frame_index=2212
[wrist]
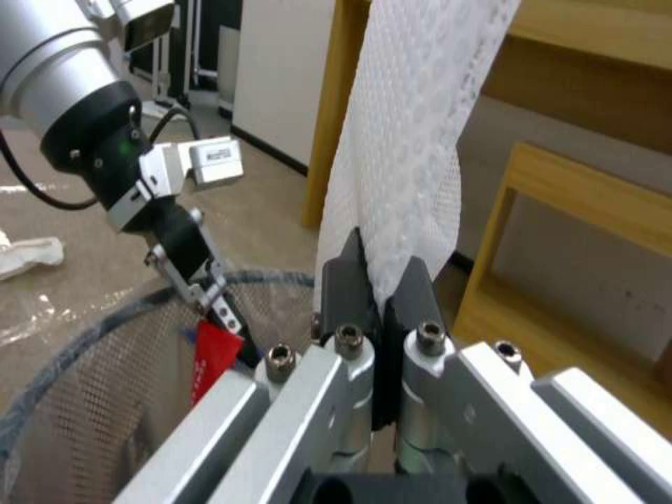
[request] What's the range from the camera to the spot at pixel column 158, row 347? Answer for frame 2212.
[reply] About 26.9 cm from the camera.
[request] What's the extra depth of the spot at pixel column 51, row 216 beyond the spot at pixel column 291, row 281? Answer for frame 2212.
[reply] 74.9 cm.
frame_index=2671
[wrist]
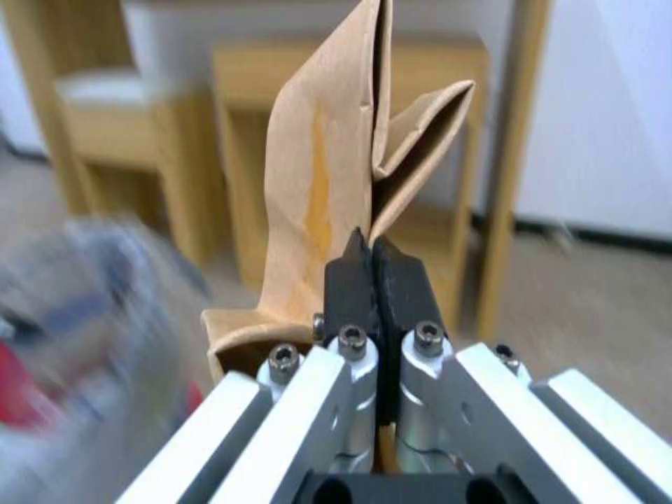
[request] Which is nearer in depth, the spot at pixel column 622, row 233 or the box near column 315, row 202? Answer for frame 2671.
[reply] The box near column 315, row 202, by the look of it.
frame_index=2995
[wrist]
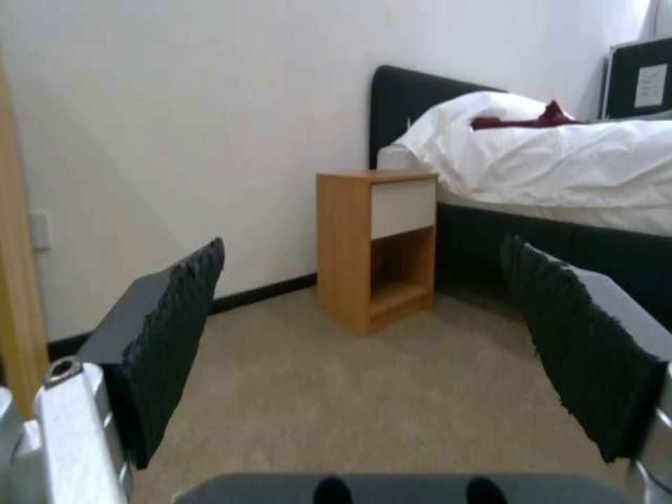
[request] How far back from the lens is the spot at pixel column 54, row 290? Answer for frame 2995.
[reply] 107.4 cm from the camera.
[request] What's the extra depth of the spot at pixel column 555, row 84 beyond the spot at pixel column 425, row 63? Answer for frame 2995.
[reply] The spot at pixel column 555, row 84 sits 99.3 cm further back.
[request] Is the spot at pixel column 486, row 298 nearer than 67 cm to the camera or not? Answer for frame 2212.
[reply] No.
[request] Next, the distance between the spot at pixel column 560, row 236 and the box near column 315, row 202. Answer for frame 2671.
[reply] That's roughly 114.6 cm.
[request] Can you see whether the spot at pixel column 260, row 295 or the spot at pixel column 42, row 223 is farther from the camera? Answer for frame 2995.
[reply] That's the spot at pixel column 260, row 295.
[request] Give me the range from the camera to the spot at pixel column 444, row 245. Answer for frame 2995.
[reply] I'd estimate 148.2 cm.
